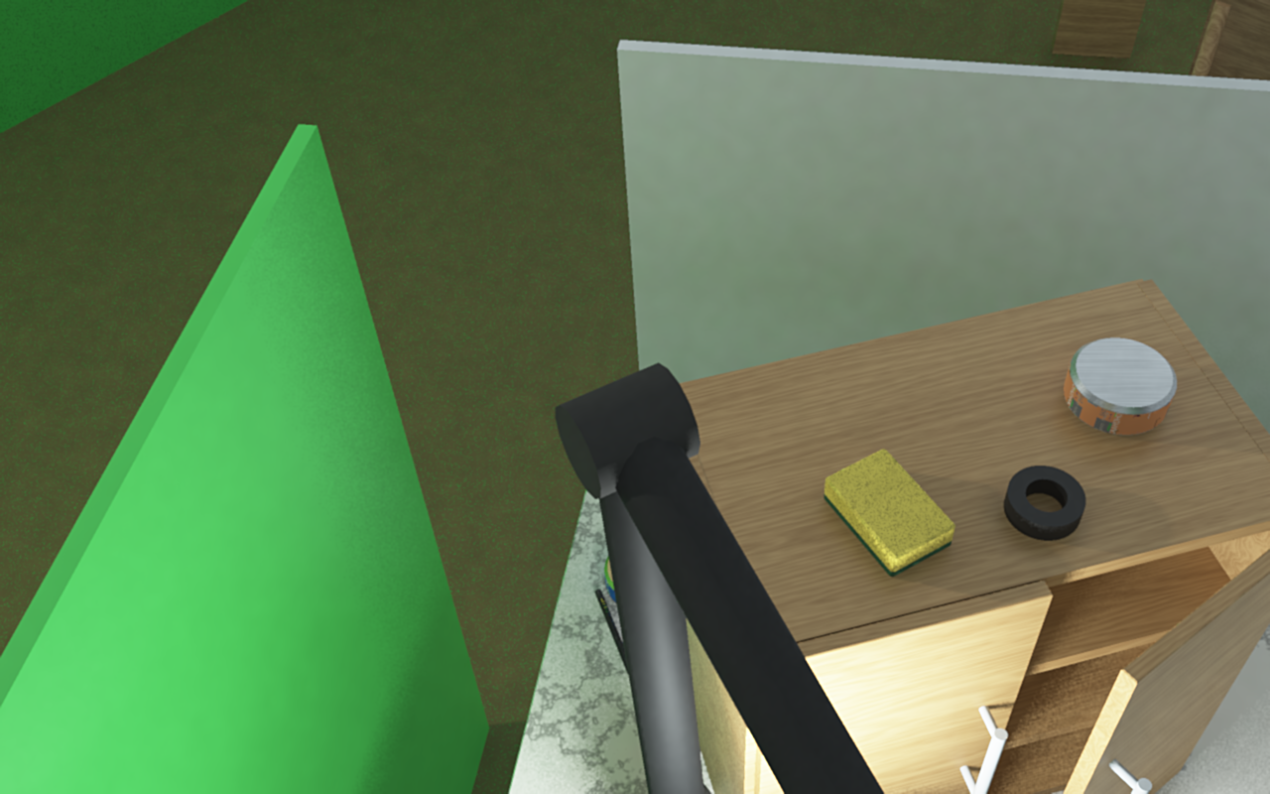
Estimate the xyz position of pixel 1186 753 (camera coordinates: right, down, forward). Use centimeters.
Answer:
(54.7, 35.4, 129.4)

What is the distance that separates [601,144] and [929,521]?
2.558m

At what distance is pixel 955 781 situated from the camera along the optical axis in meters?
1.207

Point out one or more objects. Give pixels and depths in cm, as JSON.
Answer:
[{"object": "can", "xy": [1119, 386], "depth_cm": 106.6}, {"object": "sponge", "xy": [888, 512], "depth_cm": 100.5}]

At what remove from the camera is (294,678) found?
56.28 inches

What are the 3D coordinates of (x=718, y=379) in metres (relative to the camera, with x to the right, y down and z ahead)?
(0.073, -0.015, 1.139)

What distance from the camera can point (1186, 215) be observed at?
5.297ft

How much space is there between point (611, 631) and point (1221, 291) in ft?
2.991

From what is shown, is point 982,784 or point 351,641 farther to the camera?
point 351,641

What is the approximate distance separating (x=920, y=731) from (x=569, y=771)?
0.430 meters

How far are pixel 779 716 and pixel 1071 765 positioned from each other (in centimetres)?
75.8

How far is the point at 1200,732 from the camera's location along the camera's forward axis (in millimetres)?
1265

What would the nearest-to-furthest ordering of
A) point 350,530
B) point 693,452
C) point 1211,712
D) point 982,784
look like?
point 693,452, point 982,784, point 1211,712, point 350,530

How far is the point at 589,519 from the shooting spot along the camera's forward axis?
1.592m

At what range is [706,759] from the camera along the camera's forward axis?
1352mm

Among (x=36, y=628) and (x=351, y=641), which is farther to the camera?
(x=351, y=641)

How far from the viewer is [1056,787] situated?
132.8cm

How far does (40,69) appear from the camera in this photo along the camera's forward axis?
3.576 meters
